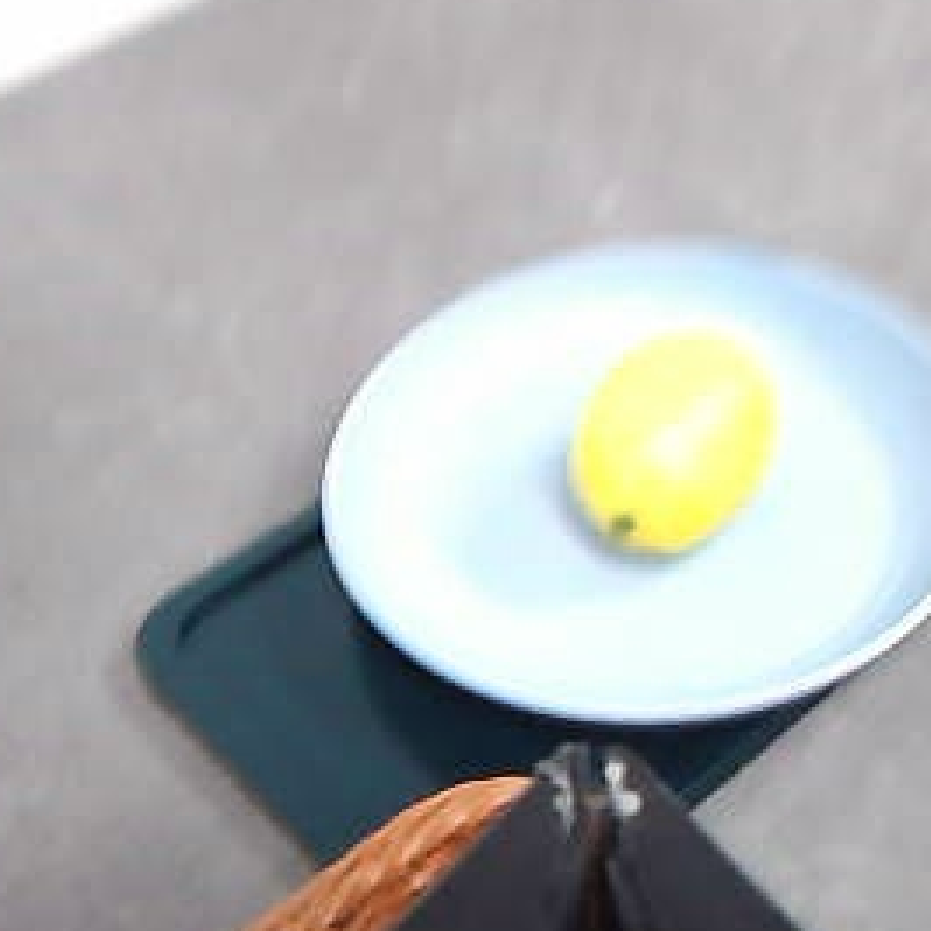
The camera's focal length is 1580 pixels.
The breadth of the lemon is about 0.072 m.
